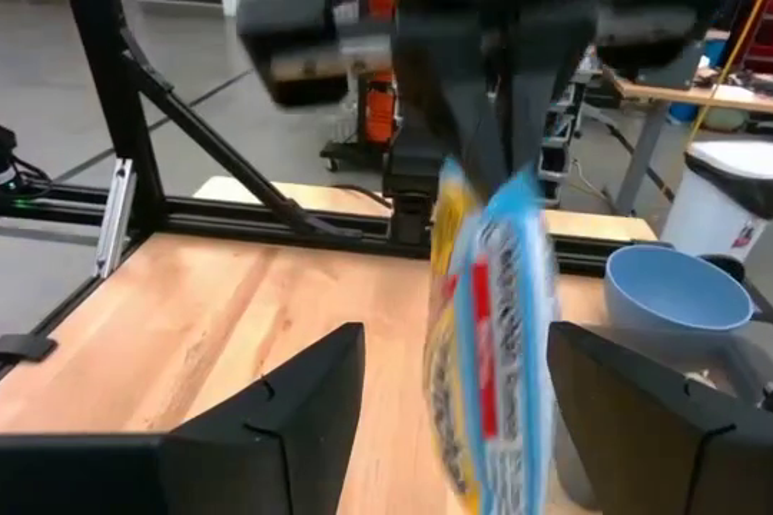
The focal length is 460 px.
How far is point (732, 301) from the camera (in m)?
0.497
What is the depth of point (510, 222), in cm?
14.6
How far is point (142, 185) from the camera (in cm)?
60.6
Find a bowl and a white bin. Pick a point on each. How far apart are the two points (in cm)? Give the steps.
Bowl: pixel (670, 292), depth: about 55.1 cm
White bin: pixel (743, 178), depth: about 169.8 cm
Offset in the image plane: about 98.5 cm
Depth offset = 169.8 - 55.1 = 114.7 cm
Distance = sqrt(offset in the image plane^2 + depth offset^2) = sqrt(98.5^2 + 114.7^2) = 151.2 cm
